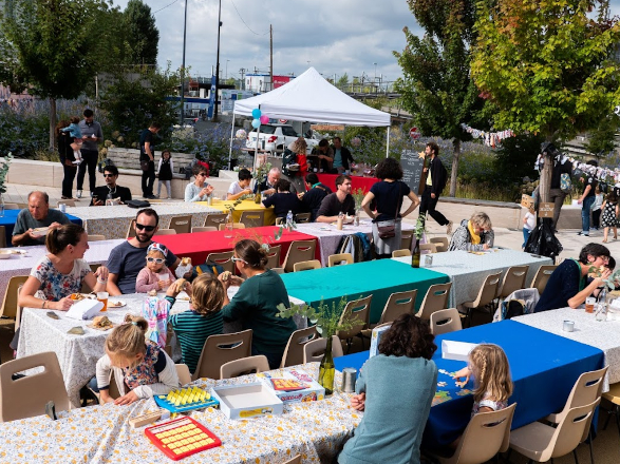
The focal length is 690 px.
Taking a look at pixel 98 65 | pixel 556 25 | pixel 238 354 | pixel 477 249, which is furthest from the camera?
pixel 98 65

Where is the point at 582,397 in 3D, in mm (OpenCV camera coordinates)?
(1767, 1072, 4505)

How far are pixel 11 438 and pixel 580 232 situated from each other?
12983 mm

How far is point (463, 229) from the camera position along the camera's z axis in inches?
326

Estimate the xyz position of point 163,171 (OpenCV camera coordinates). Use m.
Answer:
(-3.06, -1.26, 14.45)

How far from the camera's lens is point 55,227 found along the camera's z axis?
553 centimetres

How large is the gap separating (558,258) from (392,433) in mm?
7039

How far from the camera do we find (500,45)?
33.6 ft

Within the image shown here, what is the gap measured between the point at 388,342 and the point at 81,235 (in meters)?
2.73

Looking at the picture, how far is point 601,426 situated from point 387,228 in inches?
141

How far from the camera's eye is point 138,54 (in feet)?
137

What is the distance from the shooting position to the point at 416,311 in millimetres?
6677

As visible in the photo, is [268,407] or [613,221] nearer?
[268,407]

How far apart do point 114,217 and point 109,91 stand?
35.4ft

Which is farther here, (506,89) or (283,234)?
(506,89)

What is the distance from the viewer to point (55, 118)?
17.2m

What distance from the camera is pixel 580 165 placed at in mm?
13653

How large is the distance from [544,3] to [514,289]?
4.47m

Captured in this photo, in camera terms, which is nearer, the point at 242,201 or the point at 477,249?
the point at 477,249

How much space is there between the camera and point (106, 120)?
1909 centimetres

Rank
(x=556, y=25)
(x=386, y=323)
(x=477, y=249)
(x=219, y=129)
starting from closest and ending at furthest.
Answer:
(x=386, y=323)
(x=477, y=249)
(x=556, y=25)
(x=219, y=129)

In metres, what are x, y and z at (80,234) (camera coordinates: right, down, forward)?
(-1.74, 0.02, 5.26)

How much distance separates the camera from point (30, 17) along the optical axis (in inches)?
607
